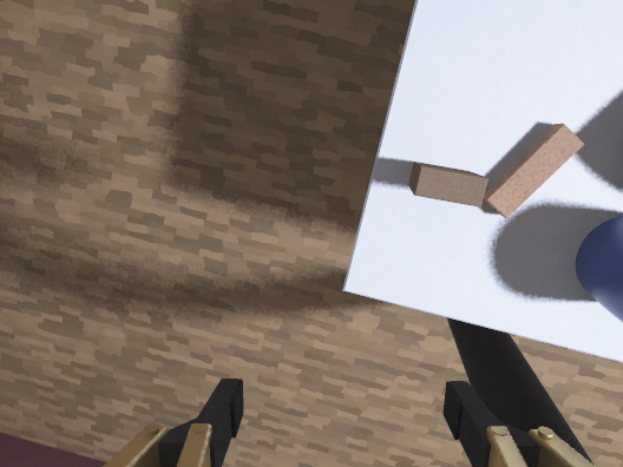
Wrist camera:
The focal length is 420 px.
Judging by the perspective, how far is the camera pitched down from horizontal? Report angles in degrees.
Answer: 75
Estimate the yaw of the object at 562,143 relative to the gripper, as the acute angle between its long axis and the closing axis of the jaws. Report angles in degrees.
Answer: 51
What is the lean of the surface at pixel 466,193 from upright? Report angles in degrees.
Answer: 90
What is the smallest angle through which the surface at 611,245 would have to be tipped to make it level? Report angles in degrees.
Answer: 88
